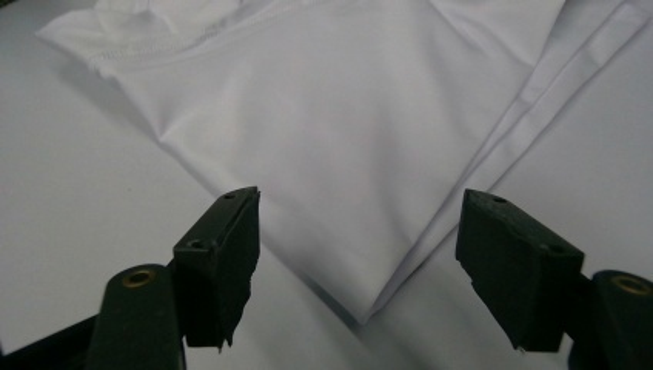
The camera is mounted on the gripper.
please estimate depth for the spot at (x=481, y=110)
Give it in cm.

14.1 cm.

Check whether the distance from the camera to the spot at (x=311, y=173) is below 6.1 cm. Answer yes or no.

No.

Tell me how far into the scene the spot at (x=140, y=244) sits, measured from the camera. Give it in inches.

5.3 in.

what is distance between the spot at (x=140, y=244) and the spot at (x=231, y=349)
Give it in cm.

5.8 cm.

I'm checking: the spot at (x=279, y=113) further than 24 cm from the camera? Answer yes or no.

No.

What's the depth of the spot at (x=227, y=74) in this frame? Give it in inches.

6.4 in.

